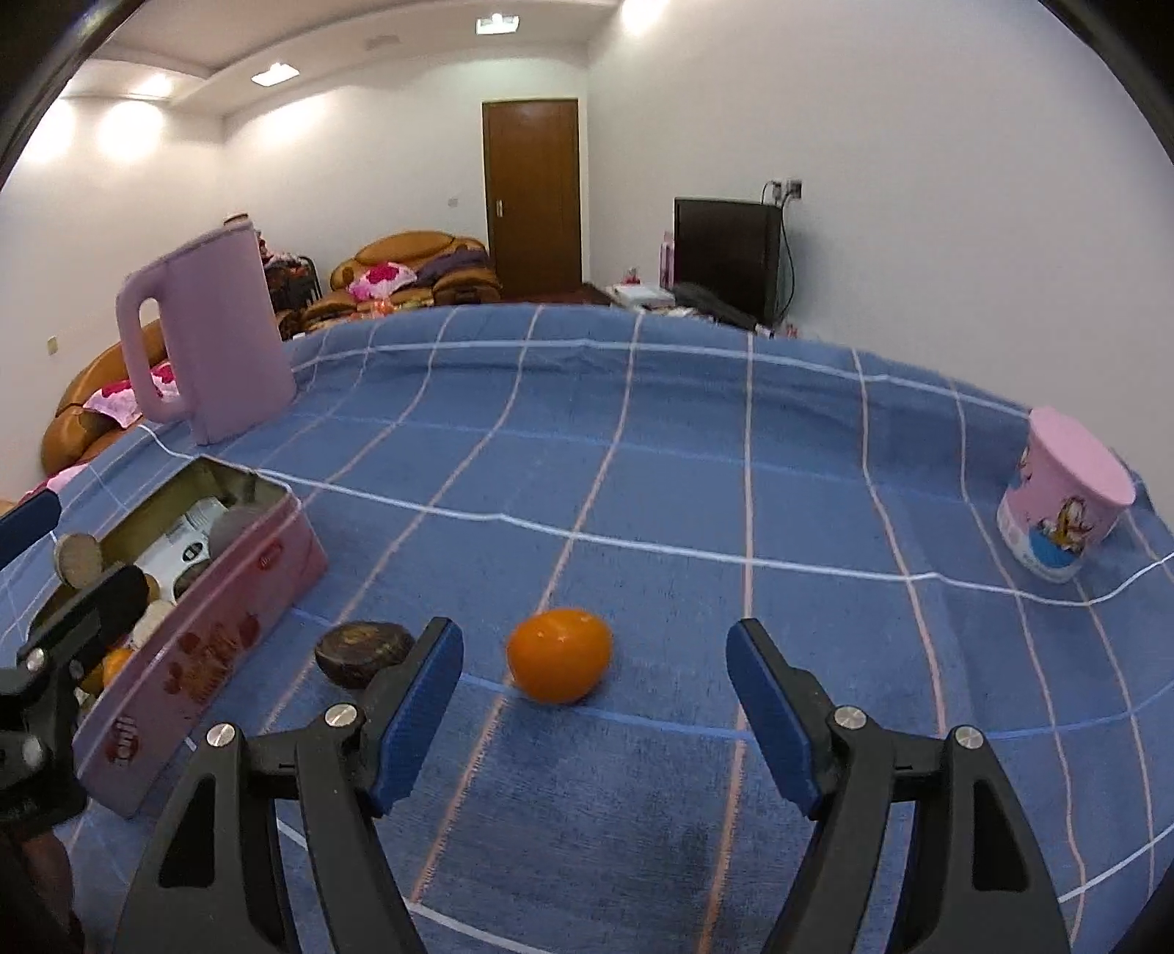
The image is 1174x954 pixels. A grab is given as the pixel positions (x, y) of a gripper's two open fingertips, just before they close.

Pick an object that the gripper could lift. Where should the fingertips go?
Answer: [[480, 677], [643, 652]]

